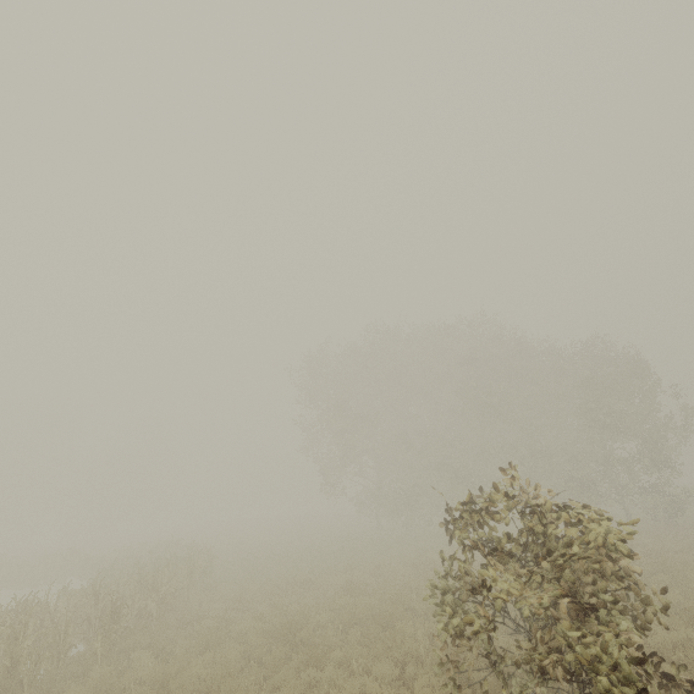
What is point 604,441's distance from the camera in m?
23.2

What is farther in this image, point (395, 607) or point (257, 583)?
point (257, 583)

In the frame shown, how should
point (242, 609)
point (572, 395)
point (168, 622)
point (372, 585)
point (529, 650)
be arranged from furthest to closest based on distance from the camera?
point (572, 395), point (372, 585), point (242, 609), point (168, 622), point (529, 650)

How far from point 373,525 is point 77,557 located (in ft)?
75.3

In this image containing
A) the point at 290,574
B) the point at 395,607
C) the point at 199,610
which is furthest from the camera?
the point at 290,574

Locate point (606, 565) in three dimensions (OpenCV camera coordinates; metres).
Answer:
(3.81, 3.20, 5.61)

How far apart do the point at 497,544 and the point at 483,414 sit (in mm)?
22294

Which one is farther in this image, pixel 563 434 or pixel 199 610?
pixel 563 434

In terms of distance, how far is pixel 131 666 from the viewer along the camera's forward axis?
9.85 meters

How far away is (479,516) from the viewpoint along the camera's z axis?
6.00 m

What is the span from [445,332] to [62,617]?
2811cm

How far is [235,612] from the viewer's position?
13006mm

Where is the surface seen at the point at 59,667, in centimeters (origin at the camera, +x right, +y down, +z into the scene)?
(-688, 774, 988)

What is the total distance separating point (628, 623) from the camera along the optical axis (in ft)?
14.3

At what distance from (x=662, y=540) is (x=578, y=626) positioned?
1785 cm

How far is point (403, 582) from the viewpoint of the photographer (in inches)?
612

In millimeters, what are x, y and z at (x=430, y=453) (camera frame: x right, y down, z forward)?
(6761, 8553, 30883)

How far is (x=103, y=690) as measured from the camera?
841 cm

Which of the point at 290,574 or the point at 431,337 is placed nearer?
the point at 290,574
